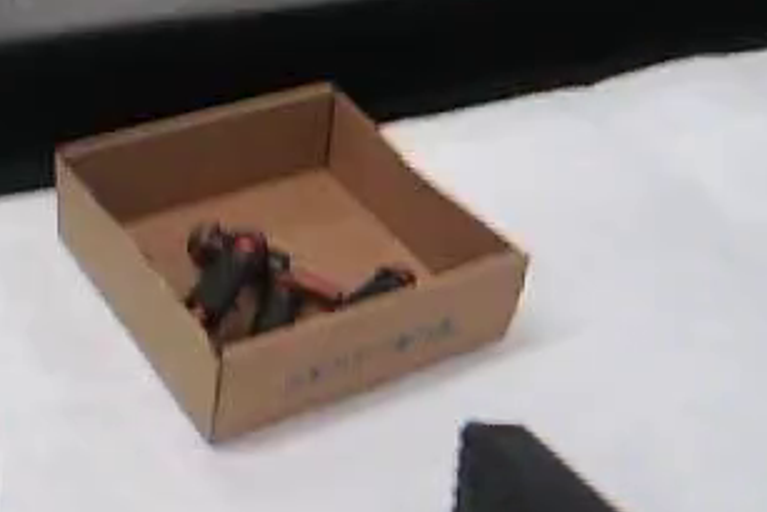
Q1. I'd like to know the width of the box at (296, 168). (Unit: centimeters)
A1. 15.9cm.

